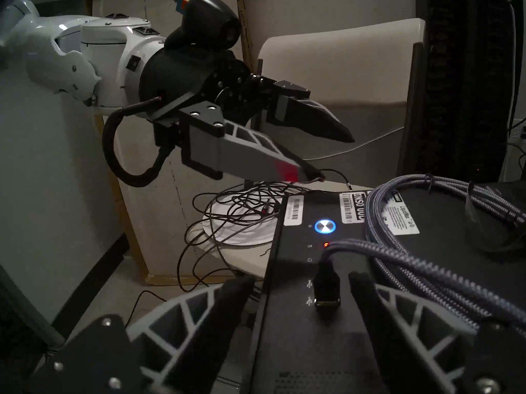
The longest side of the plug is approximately three centimetres.
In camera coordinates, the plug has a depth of fifteen centimetres.
